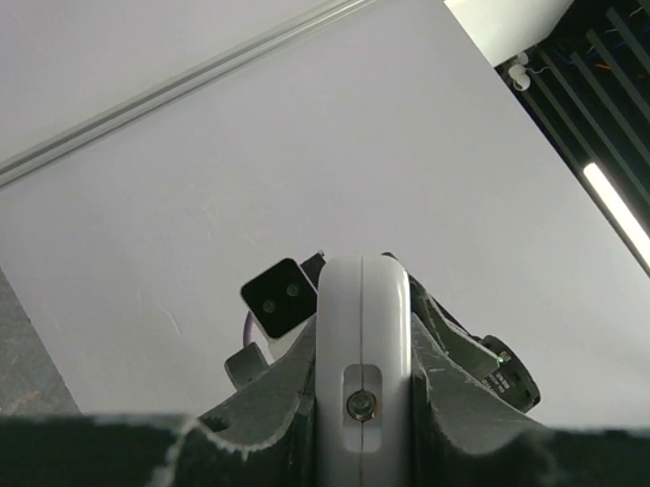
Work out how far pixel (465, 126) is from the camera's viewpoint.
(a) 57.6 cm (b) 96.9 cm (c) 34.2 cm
(b) 96.9 cm
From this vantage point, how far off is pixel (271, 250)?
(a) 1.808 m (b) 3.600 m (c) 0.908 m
(c) 0.908 m
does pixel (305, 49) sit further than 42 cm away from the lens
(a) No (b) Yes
(b) Yes
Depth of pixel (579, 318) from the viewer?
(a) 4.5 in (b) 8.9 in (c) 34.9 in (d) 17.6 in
(c) 34.9 in
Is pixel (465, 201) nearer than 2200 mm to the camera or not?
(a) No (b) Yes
(b) Yes
